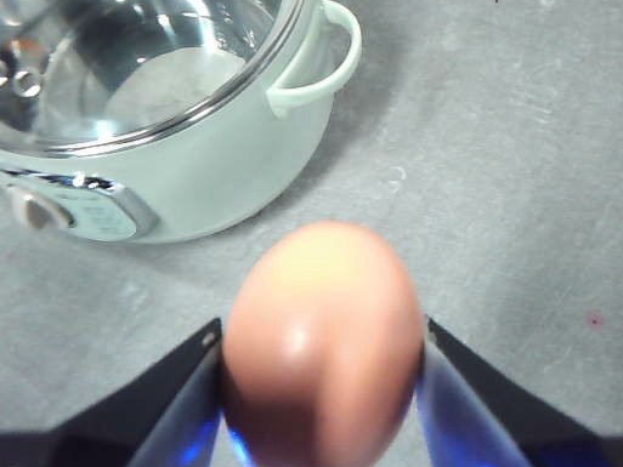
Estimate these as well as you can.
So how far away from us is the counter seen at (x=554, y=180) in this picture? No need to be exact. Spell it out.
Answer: Thirty-nine centimetres.
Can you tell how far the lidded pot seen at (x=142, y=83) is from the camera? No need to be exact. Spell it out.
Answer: Forty-three centimetres.
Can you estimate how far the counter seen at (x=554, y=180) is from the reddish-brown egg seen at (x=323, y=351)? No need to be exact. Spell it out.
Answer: Thirty-four centimetres.
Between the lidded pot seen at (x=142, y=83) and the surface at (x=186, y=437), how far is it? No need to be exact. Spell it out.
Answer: Thirty-eight centimetres.
